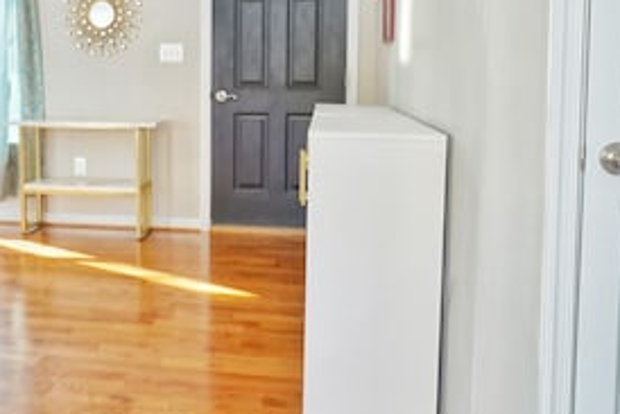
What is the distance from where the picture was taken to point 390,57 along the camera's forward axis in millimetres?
3326

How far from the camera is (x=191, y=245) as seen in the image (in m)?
4.15

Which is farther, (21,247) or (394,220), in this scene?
(21,247)

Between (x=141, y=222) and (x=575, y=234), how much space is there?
328 centimetres

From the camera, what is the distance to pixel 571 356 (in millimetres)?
1475

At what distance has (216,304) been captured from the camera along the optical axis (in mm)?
3117

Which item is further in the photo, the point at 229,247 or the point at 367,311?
the point at 229,247

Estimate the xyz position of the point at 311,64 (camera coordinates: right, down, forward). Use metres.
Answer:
(-0.01, -1.01, 4.34)

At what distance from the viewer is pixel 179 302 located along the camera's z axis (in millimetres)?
3110

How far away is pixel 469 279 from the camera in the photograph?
61.3 inches

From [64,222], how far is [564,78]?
12.8ft

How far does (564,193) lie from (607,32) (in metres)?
0.34

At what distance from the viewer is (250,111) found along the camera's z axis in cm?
441

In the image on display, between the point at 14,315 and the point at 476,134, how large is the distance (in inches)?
89.7

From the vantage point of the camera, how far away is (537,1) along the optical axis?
1.34 meters

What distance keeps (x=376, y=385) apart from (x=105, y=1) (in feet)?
11.3

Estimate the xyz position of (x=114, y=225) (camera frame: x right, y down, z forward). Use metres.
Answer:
(-1.46, 0.13, 4.47)

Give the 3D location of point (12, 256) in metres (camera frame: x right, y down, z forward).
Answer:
(-1.85, 0.31, 3.66)

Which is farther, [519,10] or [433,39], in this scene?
[433,39]

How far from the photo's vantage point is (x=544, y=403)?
149 centimetres

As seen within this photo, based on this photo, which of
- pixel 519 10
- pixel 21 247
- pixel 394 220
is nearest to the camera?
pixel 519 10

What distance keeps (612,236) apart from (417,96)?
103 cm

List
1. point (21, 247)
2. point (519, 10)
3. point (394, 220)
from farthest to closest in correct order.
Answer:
point (21, 247) > point (394, 220) > point (519, 10)
